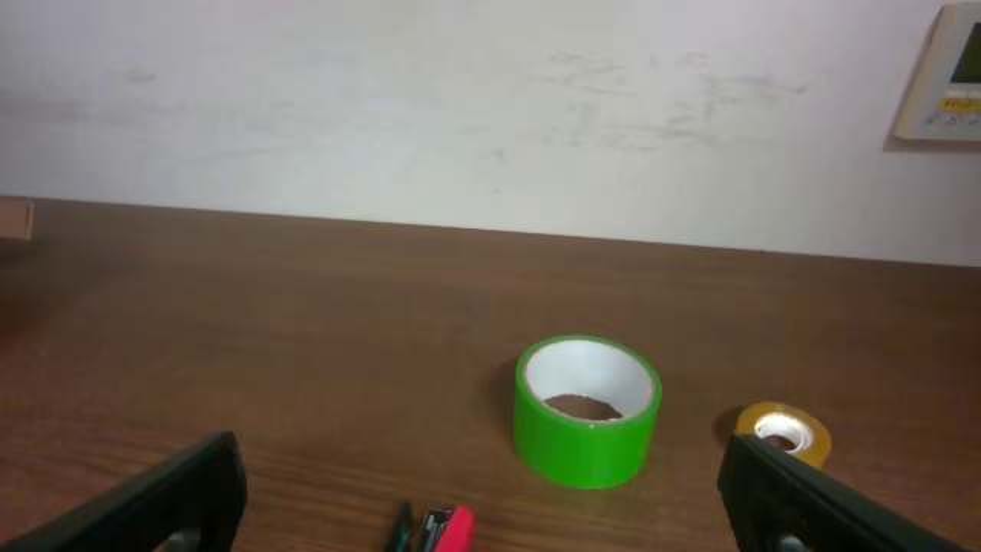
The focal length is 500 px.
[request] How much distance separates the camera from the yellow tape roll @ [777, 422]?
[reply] 324 millimeters
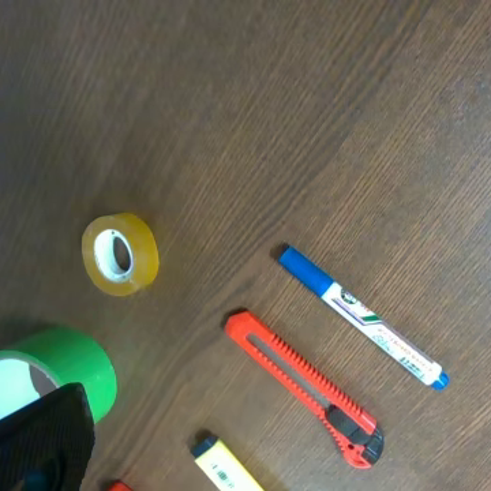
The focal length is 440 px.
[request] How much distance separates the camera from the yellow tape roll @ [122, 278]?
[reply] 319 millimeters
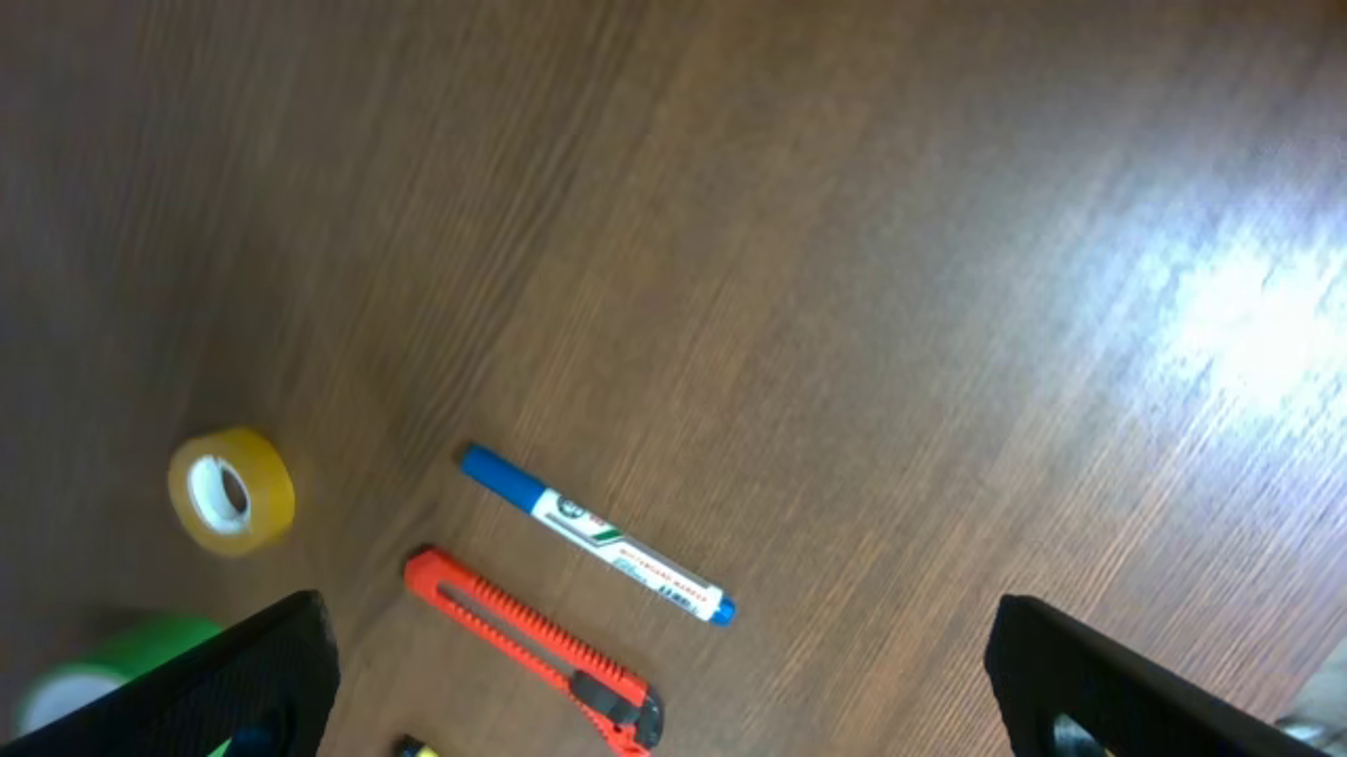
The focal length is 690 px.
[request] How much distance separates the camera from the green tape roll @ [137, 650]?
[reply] 327 millimeters
